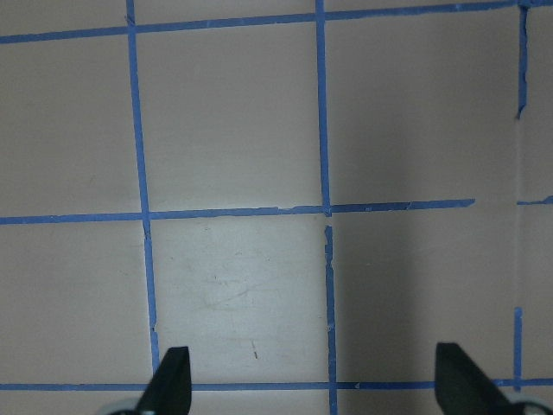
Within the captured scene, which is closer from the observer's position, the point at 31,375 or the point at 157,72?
the point at 157,72

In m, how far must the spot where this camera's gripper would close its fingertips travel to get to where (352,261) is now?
0.373

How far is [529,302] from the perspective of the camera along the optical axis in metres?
0.515

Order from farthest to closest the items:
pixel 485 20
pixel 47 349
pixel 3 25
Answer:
pixel 47 349 → pixel 3 25 → pixel 485 20

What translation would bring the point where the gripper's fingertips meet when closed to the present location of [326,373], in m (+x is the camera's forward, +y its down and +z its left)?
(0.379, 0.164, -0.051)

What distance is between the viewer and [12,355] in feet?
1.847

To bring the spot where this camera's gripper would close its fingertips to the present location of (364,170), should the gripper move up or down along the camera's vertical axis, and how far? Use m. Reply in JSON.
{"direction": "up", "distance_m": 0.106}

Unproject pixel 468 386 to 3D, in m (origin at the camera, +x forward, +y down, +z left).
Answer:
(0.119, 0.053, -0.057)

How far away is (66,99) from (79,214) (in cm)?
15.2

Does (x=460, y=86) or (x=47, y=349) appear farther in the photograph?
(x=47, y=349)

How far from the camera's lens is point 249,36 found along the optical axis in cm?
50.3

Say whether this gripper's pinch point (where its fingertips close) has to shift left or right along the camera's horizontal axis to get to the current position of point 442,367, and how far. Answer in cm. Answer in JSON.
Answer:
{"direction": "right", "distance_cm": 4.4}

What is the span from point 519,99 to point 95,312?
0.617 metres

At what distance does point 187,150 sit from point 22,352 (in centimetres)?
37.1

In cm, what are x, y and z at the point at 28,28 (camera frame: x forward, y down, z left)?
(51.8, -23.4, 32.5)

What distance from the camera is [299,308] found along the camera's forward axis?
533 millimetres

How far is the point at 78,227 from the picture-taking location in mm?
540

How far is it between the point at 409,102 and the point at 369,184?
0.113m

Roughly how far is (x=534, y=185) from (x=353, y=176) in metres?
0.225

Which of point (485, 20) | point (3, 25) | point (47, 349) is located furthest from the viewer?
point (47, 349)

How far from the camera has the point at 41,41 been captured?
518mm

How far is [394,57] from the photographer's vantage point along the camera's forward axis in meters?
0.496

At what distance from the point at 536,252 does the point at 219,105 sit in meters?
0.444

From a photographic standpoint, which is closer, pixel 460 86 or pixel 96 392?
pixel 460 86

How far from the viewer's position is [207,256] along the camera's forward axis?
0.533 m

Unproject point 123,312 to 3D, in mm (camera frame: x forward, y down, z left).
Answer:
(547, 141, 212)

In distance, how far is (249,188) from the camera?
521 millimetres
